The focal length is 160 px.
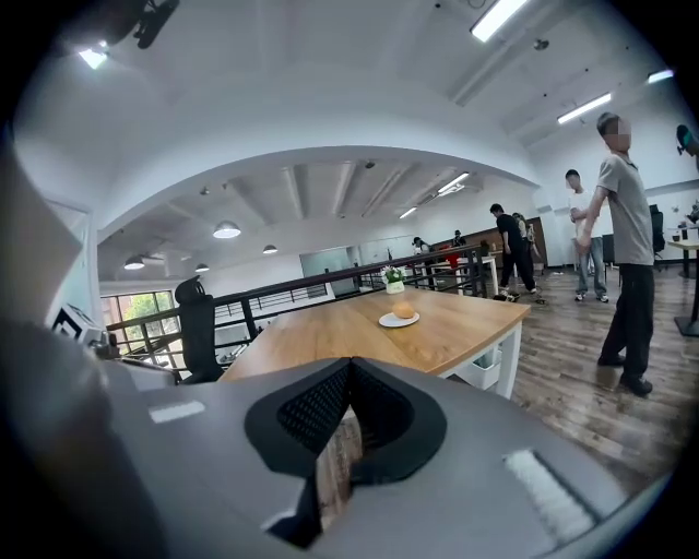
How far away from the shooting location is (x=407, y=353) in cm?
38.0

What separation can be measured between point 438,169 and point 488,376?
515.9cm

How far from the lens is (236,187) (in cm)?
342.0

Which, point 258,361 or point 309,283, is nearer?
point 258,361

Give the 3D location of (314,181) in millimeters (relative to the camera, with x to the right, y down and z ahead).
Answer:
(-1069, -2725, 4333)

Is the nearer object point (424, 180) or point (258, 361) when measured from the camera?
point (258, 361)

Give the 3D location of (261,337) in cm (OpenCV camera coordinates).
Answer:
(-41.2, 28.7, 67.9)

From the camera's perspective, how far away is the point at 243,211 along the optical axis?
455.8cm

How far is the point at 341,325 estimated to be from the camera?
68.2 centimetres

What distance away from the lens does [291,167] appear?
11.056 ft

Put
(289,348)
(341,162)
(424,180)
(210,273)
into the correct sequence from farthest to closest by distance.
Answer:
(210,273) → (424,180) → (341,162) → (289,348)

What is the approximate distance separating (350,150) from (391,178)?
3.78 meters

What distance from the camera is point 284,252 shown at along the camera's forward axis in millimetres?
6318

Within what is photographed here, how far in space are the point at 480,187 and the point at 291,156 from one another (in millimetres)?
5278

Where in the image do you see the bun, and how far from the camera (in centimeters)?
(402,311), 59.6 centimeters

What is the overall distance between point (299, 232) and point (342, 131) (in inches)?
217.71

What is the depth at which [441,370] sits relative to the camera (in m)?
0.31

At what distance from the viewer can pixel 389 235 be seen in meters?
6.93
